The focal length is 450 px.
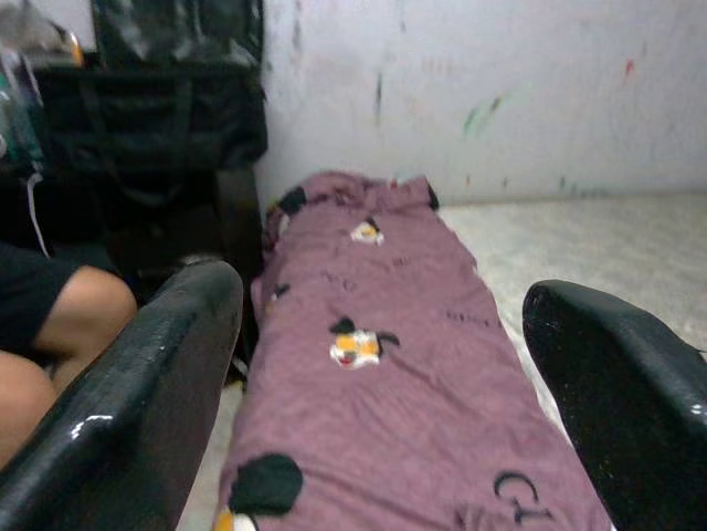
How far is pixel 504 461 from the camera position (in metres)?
0.497

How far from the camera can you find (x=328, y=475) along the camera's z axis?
0.511 m

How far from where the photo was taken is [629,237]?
1.111 m

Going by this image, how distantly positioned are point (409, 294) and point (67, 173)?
30.03 inches

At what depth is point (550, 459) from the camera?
0.486 metres

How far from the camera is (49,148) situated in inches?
38.24

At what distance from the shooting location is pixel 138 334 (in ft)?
0.220

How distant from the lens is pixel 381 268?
971 millimetres

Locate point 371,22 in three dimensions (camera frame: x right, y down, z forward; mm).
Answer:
(39, -646, 1206)

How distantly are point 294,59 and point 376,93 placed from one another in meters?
0.244

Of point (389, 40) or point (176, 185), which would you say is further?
point (389, 40)

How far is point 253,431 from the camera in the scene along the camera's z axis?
0.595m

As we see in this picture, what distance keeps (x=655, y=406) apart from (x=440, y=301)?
0.795 metres

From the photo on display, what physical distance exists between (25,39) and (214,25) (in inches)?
17.18

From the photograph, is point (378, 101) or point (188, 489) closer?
point (188, 489)

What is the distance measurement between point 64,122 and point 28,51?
1.067 feet

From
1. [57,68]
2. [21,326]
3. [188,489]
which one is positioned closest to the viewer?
[188,489]

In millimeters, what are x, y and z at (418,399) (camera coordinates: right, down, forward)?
(83, 185, 615)

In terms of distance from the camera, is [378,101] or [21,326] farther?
[378,101]

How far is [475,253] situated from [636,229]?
17.60 inches

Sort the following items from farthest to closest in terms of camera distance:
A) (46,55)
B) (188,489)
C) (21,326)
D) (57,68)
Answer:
(46,55) → (57,68) → (21,326) → (188,489)

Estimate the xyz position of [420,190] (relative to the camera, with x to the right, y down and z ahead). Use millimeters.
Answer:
(179, -206, 1277)

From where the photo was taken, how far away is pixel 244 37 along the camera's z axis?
1.181 m
